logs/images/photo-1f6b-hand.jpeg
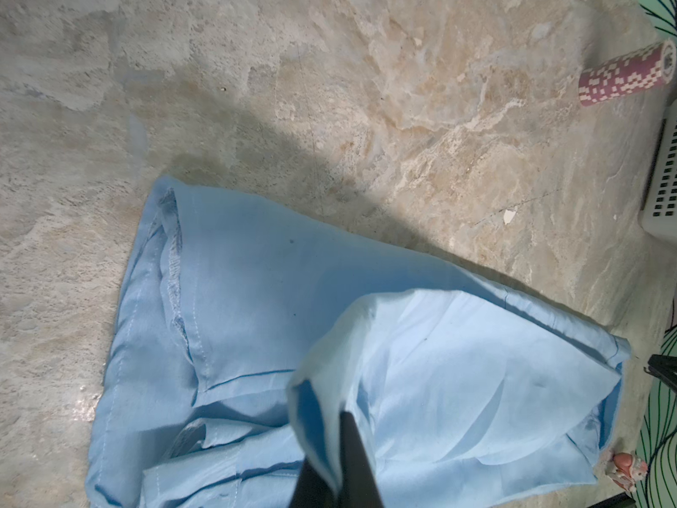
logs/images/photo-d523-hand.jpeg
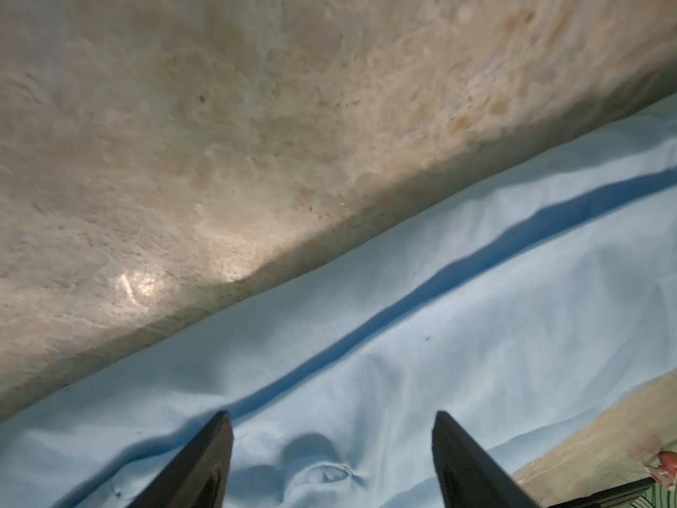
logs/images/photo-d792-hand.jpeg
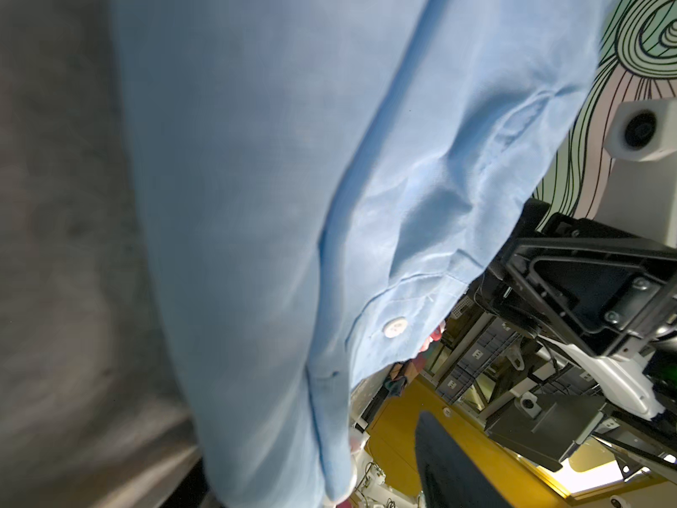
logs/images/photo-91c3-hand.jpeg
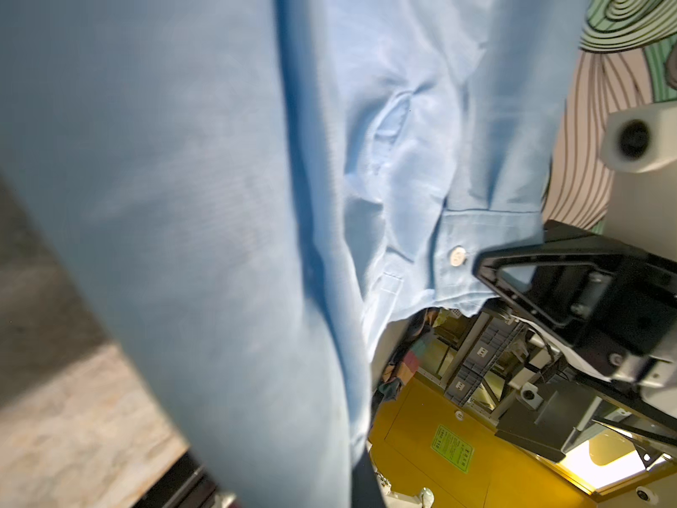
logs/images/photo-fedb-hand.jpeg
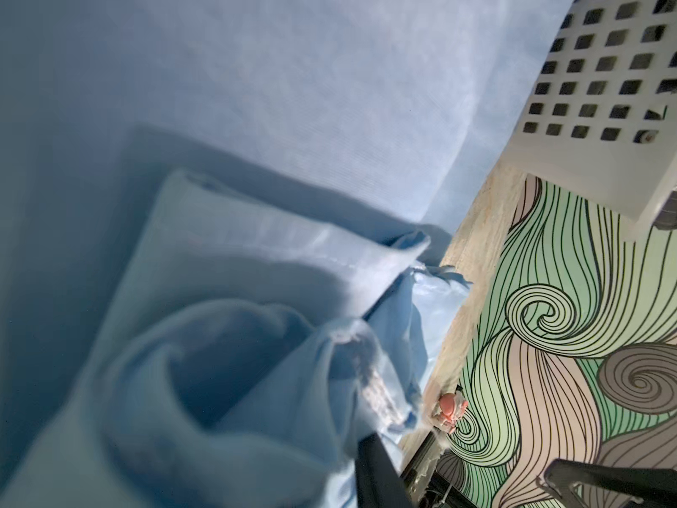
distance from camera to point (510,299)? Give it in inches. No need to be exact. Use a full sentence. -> In camera coordinates, point (510,299) has a depth of 21 inches.
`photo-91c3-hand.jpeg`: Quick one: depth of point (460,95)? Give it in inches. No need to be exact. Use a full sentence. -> The distance between the lens and point (460,95) is 6 inches.
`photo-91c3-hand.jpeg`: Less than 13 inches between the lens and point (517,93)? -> yes
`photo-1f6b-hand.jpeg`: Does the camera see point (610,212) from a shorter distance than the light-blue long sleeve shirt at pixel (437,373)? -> no
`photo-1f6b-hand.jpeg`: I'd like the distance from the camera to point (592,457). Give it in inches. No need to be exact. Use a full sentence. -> From where the picture was taken, point (592,457) is about 17 inches away.
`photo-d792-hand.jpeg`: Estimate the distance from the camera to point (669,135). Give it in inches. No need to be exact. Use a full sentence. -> The depth at point (669,135) is 6 inches.
